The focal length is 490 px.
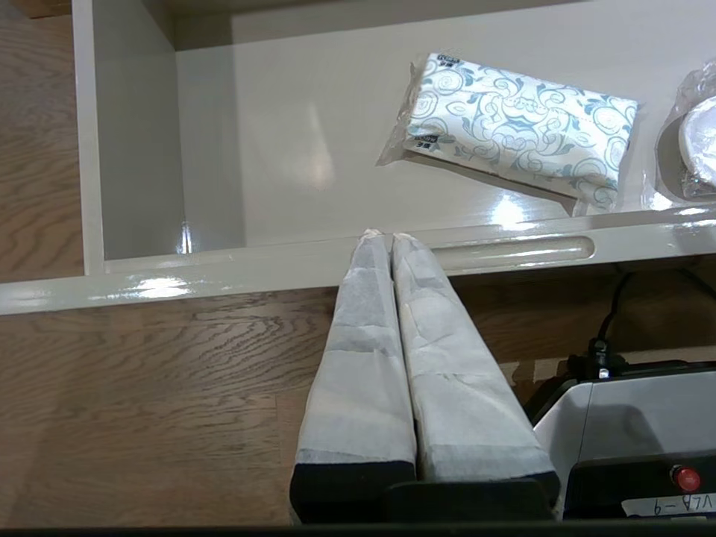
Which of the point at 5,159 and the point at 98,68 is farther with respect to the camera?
the point at 5,159

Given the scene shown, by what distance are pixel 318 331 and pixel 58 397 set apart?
1.679 ft

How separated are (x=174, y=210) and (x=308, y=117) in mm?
164

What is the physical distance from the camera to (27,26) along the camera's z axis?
972 mm

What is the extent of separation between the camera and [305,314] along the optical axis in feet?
2.903

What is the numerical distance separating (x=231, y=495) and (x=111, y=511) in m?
0.228

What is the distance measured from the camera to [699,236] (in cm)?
26.4

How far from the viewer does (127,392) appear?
0.886 metres

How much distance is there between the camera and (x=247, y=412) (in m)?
0.872

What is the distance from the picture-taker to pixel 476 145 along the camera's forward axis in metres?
0.438

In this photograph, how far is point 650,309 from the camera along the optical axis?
848 mm

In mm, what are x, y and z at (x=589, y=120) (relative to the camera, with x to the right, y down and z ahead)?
(200, -128, 422)

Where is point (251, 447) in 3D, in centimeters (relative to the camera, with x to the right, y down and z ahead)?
(-19.3, 32.4, 86.6)

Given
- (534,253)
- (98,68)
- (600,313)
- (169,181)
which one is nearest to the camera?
(534,253)

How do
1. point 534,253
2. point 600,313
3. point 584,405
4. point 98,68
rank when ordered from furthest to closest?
point 600,313 > point 584,405 > point 98,68 > point 534,253

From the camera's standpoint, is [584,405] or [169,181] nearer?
[169,181]

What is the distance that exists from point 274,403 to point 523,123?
652 millimetres

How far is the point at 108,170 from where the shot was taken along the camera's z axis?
1.163 feet

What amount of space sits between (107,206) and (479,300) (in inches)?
26.06

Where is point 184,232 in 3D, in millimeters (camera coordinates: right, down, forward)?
(-178, -37, 490)

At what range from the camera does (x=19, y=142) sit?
0.946 m

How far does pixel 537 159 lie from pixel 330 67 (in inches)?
8.98

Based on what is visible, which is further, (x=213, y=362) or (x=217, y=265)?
(x=213, y=362)
